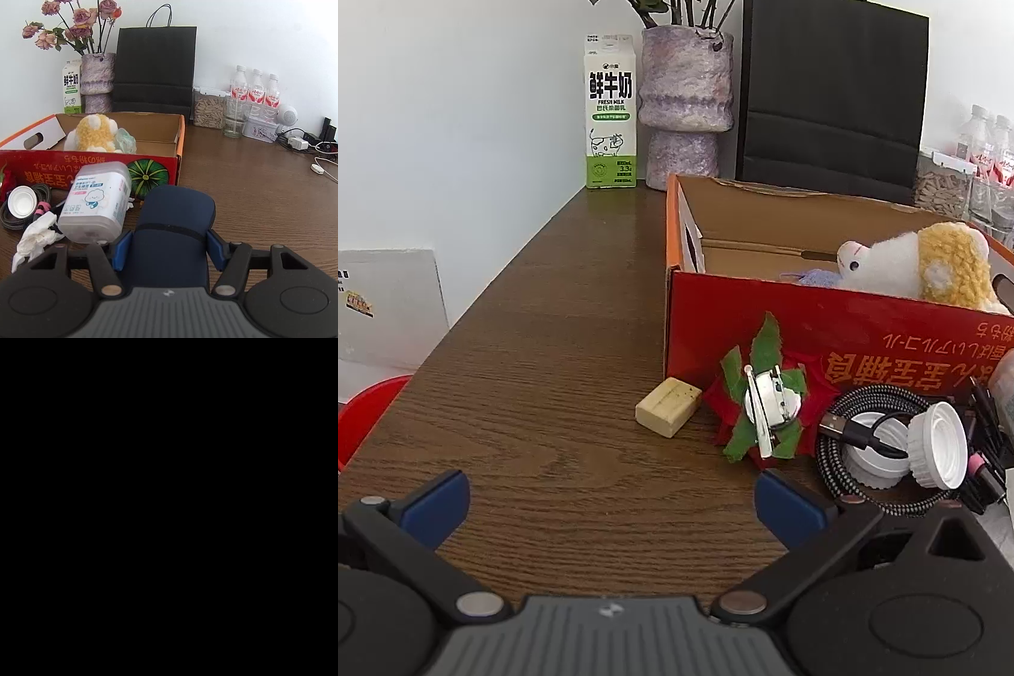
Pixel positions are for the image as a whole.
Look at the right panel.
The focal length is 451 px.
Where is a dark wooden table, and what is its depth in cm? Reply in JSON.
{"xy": [557, 345], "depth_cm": 29.1}
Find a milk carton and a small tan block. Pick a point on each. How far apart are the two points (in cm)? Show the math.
Milk carton: pixel (609, 112), depth: about 56.2 cm
Small tan block: pixel (668, 406), depth: about 22.3 cm
Offset across the image: about 37.3 cm
Depth offset = 56.2 - 22.3 = 33.9 cm
Distance = sqrt(offset across the image^2 + depth offset^2) = sqrt(37.3^2 + 33.9^2) = 50.4 cm
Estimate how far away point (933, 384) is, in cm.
22.3
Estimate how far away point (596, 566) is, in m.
0.165
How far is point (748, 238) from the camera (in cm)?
41.7
